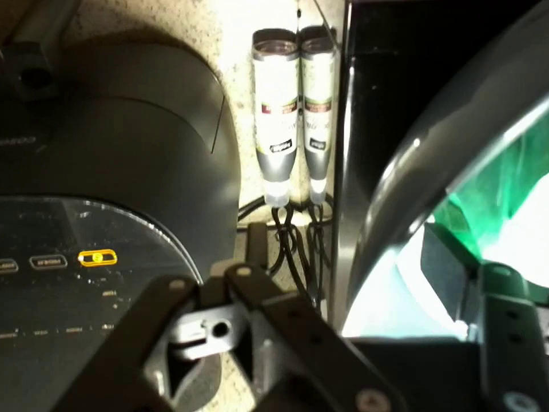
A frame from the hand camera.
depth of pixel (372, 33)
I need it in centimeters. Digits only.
19.9
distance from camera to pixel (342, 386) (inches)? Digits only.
2.9
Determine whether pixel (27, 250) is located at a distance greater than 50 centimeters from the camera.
nope
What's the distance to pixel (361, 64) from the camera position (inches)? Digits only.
8.2
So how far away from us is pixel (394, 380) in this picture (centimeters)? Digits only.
8.5
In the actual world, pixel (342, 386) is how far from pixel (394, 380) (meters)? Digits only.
0.018
